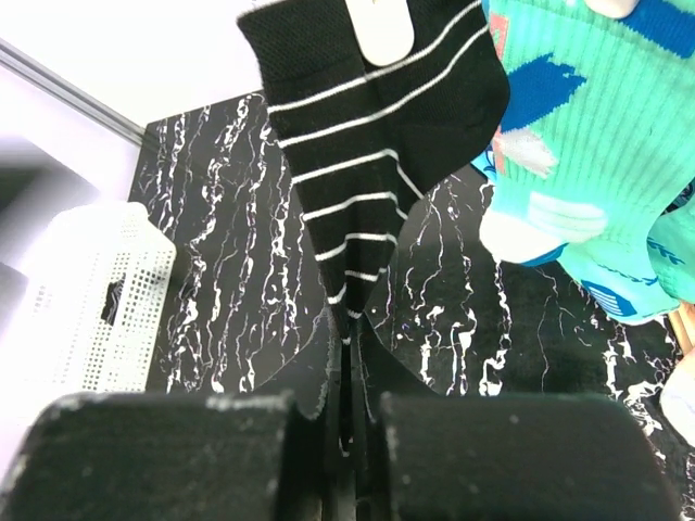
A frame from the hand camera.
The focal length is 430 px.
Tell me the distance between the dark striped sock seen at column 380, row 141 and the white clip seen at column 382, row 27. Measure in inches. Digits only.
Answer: 1.1
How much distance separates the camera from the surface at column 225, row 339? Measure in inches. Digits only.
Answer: 25.4
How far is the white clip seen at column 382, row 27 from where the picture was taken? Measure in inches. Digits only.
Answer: 4.2
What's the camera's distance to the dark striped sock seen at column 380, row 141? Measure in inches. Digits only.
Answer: 4.5
